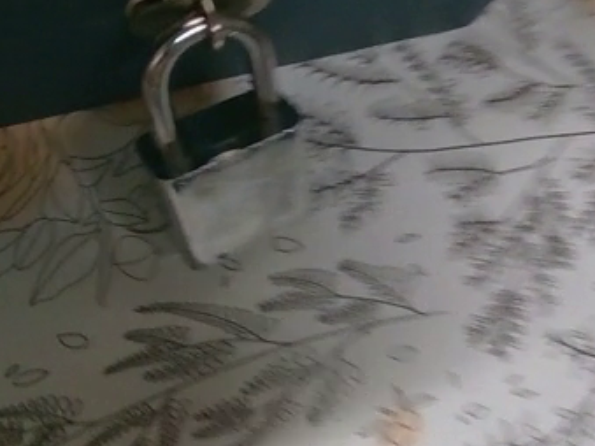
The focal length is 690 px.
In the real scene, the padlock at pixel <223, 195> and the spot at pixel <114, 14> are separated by 3.9 cm, point to point.
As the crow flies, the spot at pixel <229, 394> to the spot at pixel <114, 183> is 5.0 cm.
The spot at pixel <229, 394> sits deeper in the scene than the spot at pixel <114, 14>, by 3.8 cm.
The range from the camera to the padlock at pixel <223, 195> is 13.5 cm.
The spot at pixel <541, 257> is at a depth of 17.0 cm.
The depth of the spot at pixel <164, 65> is 11.4 cm.
